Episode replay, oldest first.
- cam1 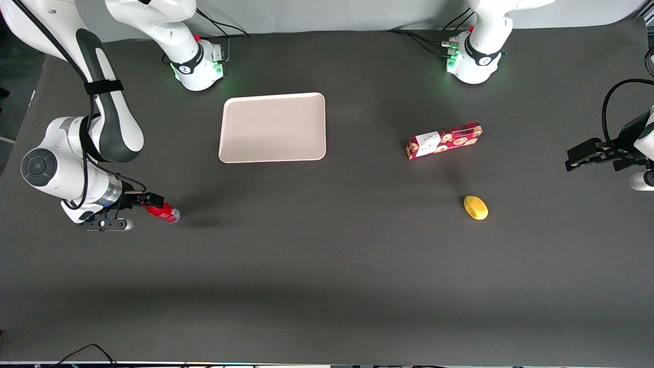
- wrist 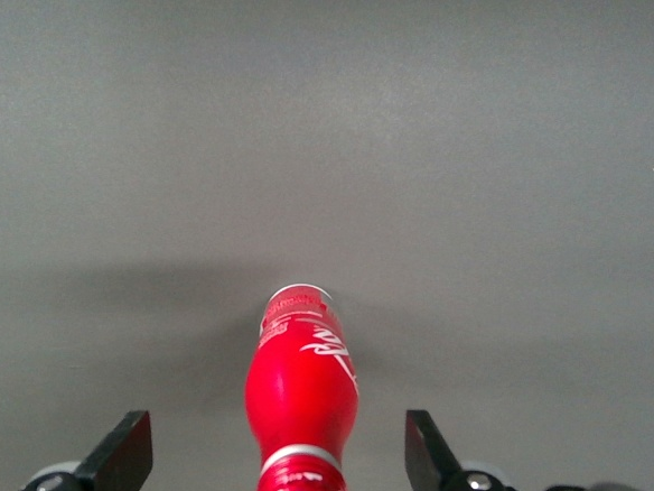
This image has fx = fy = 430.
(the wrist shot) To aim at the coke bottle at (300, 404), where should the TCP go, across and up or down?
10 millimeters right, 8 millimeters up

